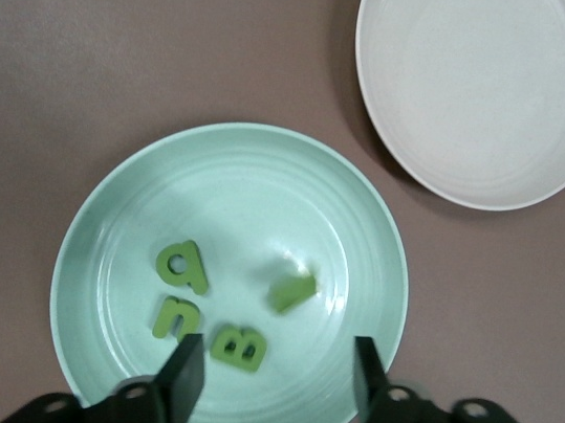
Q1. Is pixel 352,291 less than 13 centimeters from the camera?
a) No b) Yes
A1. a

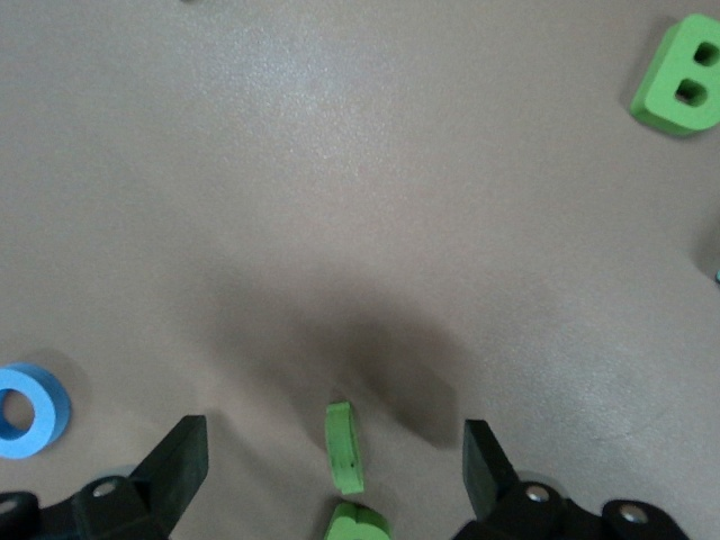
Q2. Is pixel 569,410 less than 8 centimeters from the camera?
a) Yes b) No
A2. b

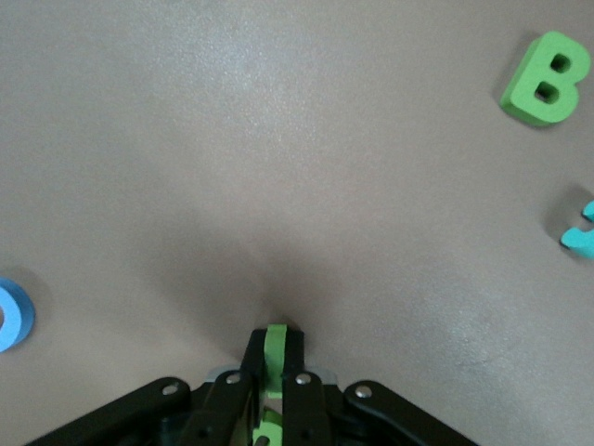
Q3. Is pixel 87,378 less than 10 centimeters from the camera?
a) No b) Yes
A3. a

